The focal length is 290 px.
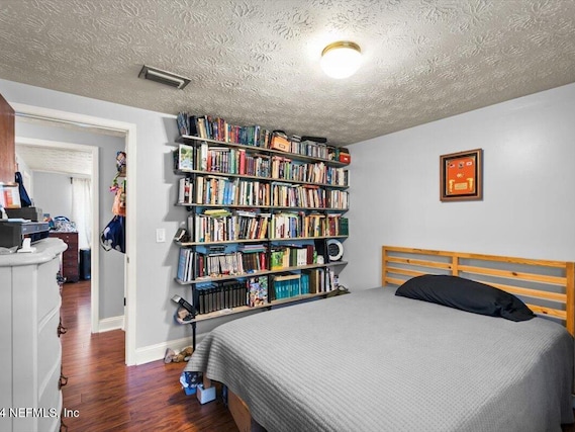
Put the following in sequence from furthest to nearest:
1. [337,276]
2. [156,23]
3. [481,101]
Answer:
[337,276] → [481,101] → [156,23]

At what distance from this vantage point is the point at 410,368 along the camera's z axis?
1.39 meters

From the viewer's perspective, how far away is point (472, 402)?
116cm

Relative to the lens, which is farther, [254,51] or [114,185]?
[114,185]

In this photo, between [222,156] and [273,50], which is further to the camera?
[222,156]

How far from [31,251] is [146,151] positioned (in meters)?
1.69

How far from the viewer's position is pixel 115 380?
238 centimetres

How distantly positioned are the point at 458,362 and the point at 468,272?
59.3 inches

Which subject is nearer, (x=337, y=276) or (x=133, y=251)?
(x=133, y=251)

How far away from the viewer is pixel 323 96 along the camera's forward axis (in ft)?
7.70

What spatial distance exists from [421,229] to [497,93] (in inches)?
54.2

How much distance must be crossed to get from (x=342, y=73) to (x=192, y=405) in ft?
7.86

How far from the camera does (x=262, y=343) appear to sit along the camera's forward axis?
5.54ft

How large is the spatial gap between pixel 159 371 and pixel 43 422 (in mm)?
1324

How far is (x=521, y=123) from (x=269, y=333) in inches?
102

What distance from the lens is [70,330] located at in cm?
346

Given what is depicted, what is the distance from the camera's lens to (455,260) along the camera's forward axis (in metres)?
2.74

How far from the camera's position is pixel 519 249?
2388 millimetres

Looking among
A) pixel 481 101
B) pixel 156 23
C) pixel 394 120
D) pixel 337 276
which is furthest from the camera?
pixel 337 276

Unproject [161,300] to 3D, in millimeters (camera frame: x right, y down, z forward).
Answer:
(-1202, 807, 2783)

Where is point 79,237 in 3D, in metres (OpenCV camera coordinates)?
(-4.82, 0.49, 6.79)

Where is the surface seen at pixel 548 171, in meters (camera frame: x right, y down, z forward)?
(2.04, -0.35, 2.25)

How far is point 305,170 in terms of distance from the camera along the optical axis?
3488mm
